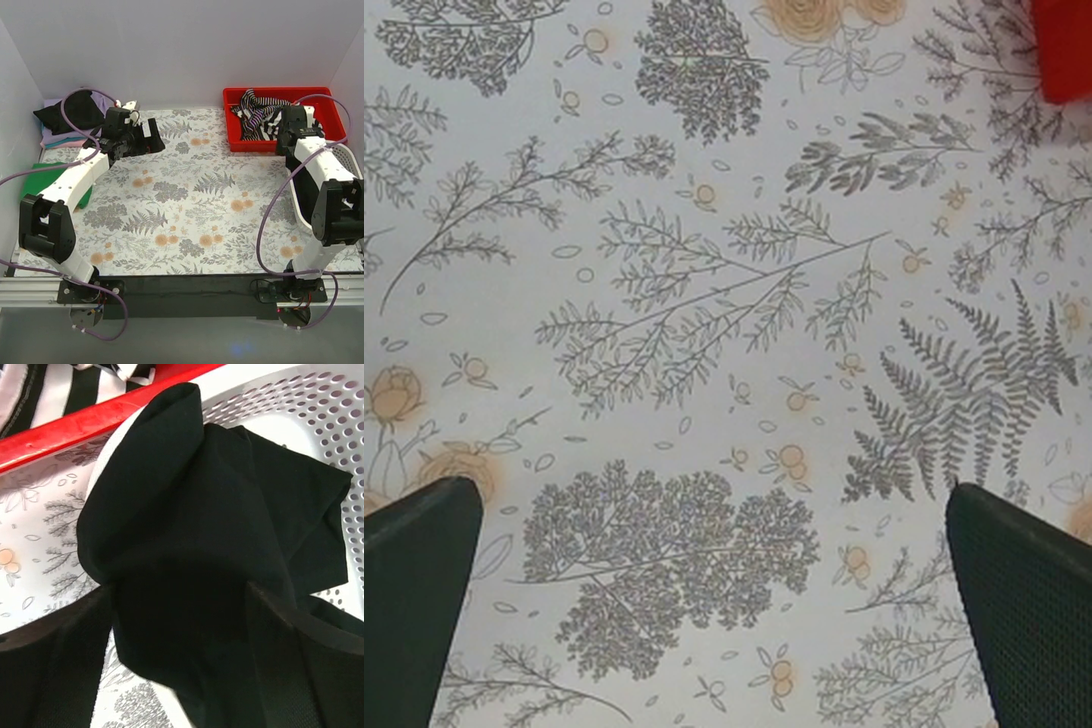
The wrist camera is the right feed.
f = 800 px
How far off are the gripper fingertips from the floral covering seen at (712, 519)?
190 millimetres.

